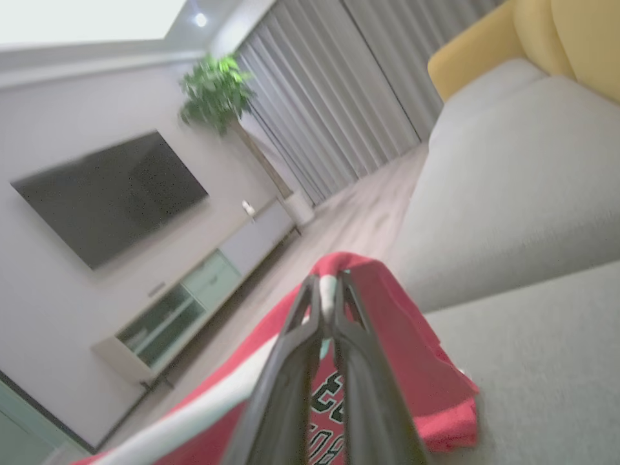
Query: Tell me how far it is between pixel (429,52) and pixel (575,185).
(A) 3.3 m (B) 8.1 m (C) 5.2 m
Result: A
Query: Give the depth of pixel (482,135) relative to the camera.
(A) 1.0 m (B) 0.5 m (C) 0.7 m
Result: A
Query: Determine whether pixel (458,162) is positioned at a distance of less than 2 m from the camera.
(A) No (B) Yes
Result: B
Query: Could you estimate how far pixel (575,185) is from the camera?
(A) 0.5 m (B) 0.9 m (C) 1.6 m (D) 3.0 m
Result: A
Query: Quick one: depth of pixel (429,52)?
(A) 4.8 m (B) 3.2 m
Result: B
